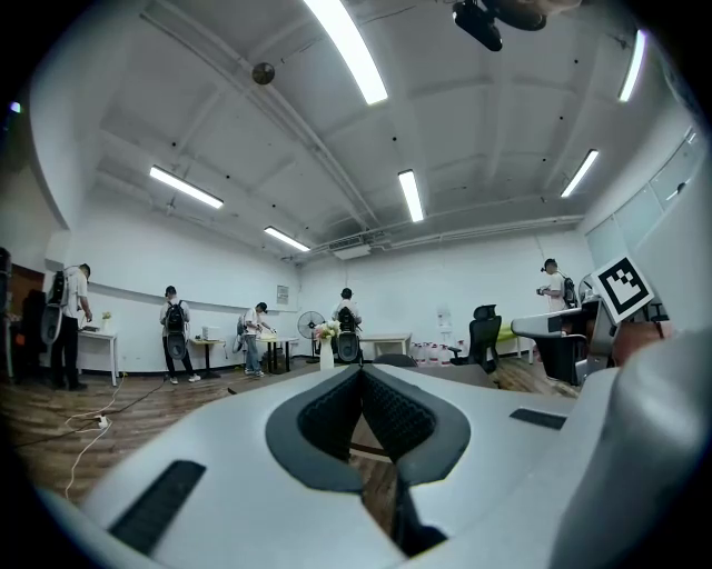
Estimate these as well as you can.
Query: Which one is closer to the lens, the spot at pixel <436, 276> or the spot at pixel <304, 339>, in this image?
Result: spot at pixel <436, 276>
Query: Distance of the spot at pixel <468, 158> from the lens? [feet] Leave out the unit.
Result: 7.3
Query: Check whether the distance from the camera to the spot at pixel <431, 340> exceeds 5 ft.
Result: yes
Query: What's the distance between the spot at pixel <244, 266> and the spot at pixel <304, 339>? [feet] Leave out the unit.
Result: 8.4
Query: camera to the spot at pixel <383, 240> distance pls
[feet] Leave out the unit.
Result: 12.1
